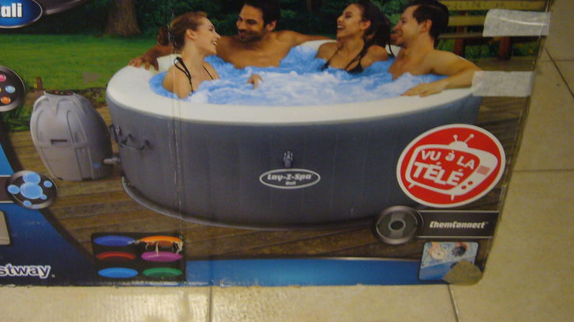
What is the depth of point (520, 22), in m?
0.867
